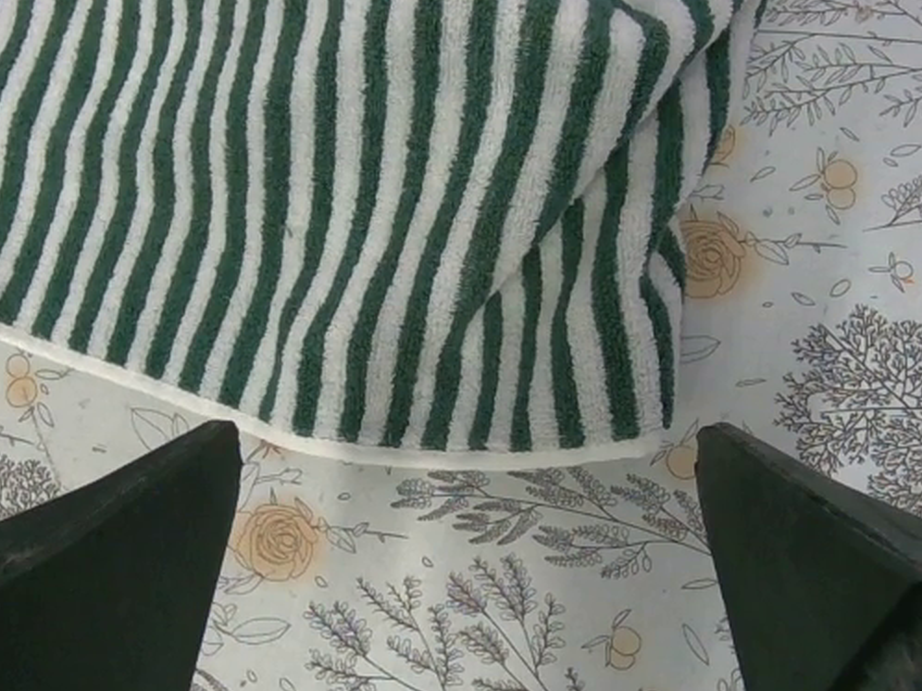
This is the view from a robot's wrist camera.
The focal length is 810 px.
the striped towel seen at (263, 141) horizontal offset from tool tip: 7cm to the left
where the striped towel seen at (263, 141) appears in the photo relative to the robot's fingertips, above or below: above
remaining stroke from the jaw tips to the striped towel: 15cm
